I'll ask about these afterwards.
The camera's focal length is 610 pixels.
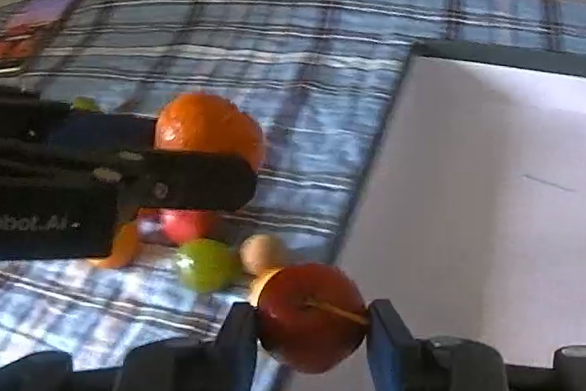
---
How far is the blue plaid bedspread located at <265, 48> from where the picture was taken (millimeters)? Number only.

501

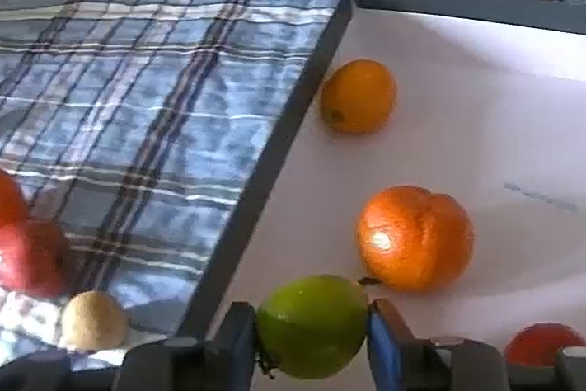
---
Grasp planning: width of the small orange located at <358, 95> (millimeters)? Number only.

33

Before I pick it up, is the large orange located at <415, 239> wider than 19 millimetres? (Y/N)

Y.

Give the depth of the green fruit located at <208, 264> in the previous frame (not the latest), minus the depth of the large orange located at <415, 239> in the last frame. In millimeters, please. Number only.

107

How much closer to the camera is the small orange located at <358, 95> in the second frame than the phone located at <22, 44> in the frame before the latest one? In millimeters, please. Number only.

298

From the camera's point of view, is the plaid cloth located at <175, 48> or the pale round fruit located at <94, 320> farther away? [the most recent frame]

plaid cloth

